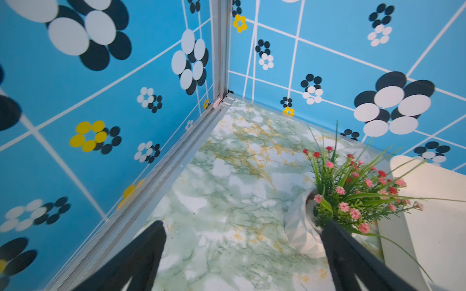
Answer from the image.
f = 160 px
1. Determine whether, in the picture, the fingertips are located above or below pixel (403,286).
above
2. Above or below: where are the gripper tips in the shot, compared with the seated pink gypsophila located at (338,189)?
below
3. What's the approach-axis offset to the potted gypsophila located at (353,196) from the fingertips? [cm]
8.2
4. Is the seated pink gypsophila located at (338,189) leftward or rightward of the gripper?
right
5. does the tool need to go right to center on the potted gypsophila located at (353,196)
yes
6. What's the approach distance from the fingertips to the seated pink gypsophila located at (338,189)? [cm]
8.4
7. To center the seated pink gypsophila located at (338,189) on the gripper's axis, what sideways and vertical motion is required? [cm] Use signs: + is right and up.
(11.6, -5.1)
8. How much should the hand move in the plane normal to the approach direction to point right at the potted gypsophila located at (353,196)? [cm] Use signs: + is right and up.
(13.5, -6.0)
